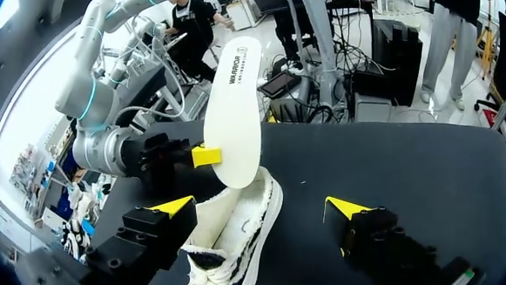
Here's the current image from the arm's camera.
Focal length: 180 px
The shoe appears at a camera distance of 27.0 cm.
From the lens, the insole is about 25.6 cm away.
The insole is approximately 7.9 cm in width.
